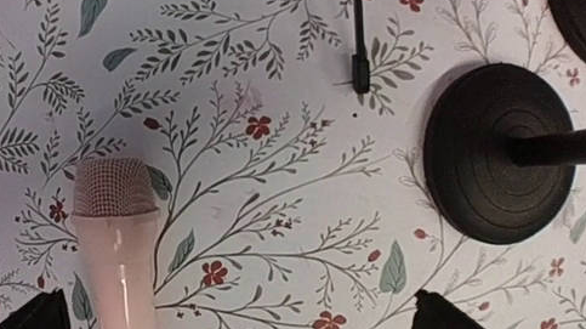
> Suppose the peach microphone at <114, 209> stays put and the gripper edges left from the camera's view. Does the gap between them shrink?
yes
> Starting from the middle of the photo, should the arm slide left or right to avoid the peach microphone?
right
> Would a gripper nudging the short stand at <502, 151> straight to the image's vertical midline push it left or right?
left
